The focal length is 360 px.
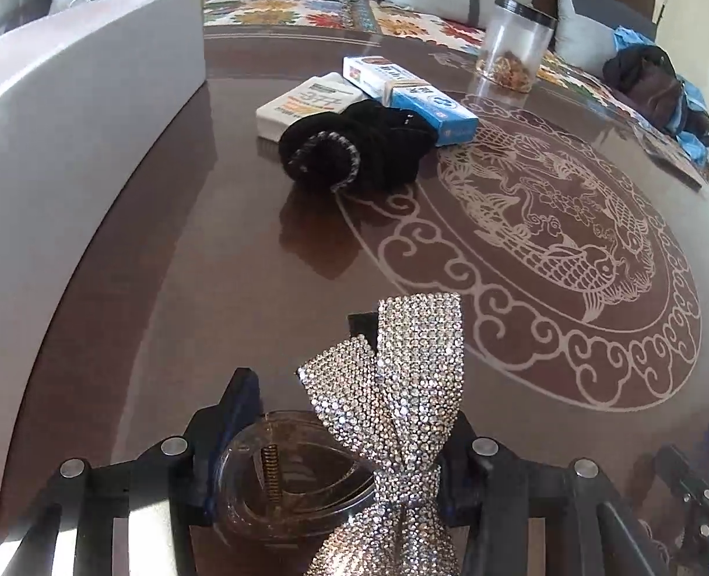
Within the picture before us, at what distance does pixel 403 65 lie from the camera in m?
0.358

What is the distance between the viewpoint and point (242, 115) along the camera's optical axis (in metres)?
0.243

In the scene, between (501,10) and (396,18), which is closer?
(501,10)

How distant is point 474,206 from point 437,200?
0.026 meters

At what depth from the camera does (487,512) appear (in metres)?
0.058

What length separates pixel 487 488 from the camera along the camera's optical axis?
0.065m

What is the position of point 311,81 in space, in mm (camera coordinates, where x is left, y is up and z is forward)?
(32, 167, 255)

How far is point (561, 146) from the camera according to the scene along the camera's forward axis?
0.309 metres

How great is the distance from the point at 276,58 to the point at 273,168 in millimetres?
213

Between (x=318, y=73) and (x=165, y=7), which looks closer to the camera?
(x=165, y=7)

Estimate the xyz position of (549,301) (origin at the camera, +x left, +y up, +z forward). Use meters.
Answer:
(-0.111, -0.007, 0.183)

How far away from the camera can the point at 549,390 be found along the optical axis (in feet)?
0.496

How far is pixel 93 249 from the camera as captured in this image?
154mm

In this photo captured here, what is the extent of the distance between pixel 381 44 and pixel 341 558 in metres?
0.516

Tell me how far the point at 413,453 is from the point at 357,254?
0.385 ft

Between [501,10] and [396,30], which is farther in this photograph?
[396,30]

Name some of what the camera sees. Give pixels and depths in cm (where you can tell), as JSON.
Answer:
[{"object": "grey panel", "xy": [14, 162]}, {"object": "dark glass table", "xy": [195, 243]}, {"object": "white box", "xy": [306, 104], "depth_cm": 23.1}, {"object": "black scrunchie", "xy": [358, 150], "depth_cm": 18.2}, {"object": "silver rhinestone bow hair clip", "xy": [393, 407], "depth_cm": 8.0}]

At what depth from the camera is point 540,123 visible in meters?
0.335
